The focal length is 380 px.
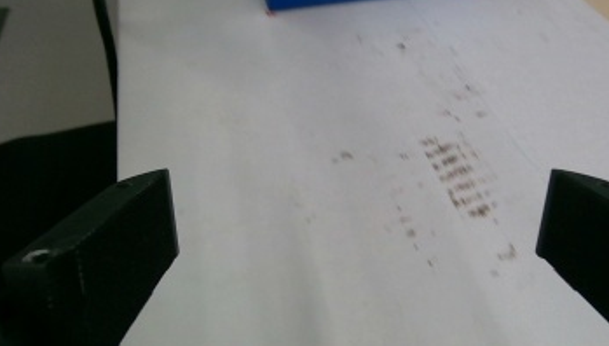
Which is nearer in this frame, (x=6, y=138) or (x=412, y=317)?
(x=412, y=317)

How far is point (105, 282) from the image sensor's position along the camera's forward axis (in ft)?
0.230

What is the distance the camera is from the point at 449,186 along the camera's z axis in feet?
0.890

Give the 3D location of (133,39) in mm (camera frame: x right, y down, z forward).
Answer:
(-157, -123, 351)

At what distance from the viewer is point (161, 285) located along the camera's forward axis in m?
0.231

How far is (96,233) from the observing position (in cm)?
6.8

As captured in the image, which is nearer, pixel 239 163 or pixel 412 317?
pixel 412 317

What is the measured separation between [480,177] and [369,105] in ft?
0.341

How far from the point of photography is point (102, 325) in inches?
2.72

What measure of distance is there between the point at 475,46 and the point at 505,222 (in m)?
0.190

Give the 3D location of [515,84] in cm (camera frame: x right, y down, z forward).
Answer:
(19.1, -8.0, 33.0)

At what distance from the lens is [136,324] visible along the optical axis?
0.220 metres

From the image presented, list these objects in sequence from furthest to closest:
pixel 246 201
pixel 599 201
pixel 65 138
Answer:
pixel 65 138 > pixel 246 201 > pixel 599 201

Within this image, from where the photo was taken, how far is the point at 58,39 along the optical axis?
4.158ft

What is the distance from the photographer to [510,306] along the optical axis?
22.6cm

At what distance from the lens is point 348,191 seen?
10.54 inches

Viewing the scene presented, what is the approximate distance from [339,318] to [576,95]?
29.0 cm

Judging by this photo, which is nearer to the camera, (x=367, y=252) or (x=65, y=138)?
(x=367, y=252)

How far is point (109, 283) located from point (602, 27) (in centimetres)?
49.8

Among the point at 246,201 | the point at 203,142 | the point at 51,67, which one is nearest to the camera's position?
the point at 246,201

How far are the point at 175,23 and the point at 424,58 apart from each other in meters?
0.240

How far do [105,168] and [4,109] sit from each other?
0.924 meters

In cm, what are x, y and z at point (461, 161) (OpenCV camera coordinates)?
(12.0, -0.9, 28.3)
